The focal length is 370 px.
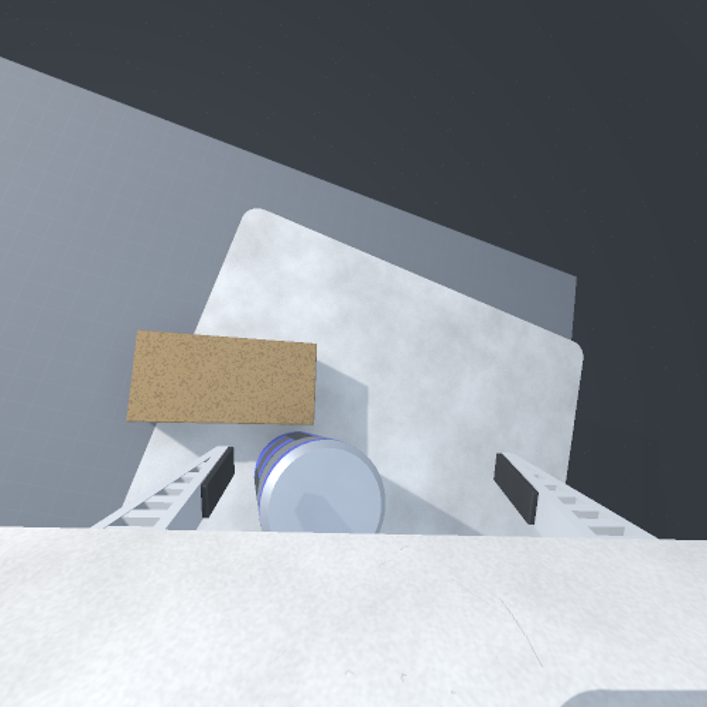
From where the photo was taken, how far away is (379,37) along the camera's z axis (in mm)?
1440

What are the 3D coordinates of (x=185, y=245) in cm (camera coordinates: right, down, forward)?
(-14.1, -9.0, 30.4)

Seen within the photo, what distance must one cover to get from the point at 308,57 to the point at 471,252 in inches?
54.52

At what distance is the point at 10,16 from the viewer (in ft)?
3.492

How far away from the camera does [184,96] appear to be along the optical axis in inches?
46.24

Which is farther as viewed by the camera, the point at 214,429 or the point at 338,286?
the point at 338,286

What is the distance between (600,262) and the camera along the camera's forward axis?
5.166ft

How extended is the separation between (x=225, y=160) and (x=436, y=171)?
1276 mm

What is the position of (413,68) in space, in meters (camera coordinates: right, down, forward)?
(0.235, -1.128, 1.463)

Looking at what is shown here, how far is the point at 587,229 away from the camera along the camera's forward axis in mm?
1585

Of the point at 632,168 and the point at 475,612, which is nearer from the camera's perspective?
the point at 475,612

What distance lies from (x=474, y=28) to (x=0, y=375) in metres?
2.092

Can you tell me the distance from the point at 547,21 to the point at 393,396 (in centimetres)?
229.1

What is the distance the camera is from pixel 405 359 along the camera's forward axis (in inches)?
13.50

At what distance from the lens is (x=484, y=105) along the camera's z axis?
60.50 inches

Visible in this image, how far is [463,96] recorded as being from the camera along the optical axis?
1.511 meters
